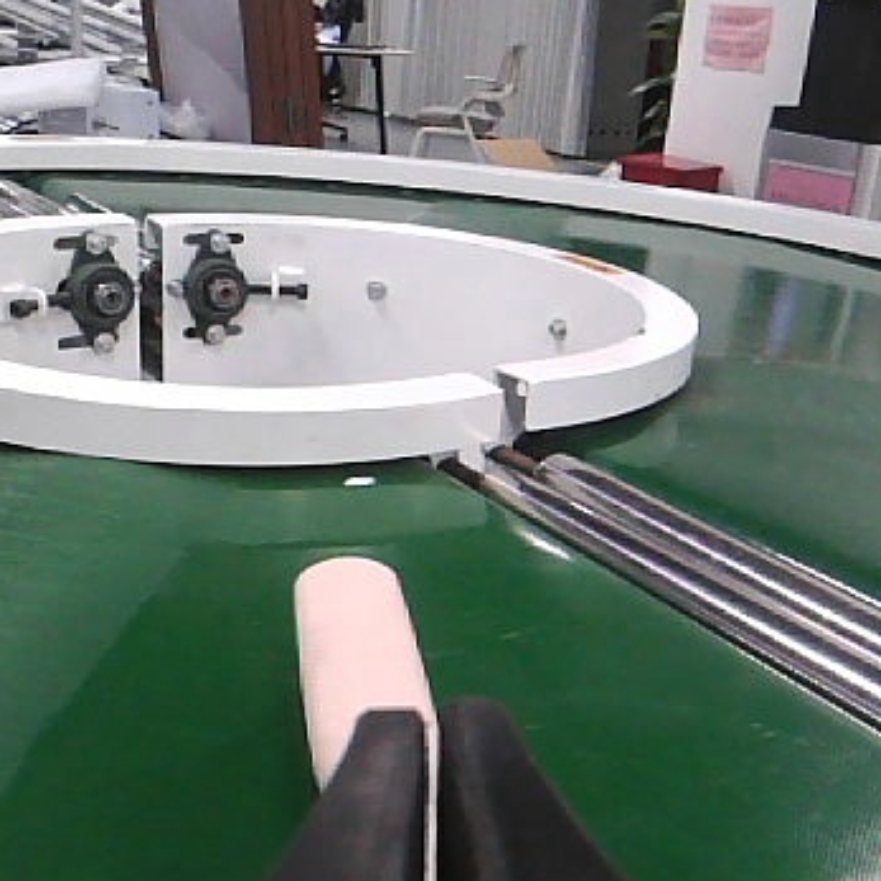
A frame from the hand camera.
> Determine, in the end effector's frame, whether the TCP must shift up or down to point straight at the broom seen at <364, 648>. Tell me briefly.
It's down.
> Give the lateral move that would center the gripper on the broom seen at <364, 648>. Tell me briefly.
1.6 centimetres left, roughly.
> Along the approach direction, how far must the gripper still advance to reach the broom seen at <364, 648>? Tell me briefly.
24.8 centimetres forward.
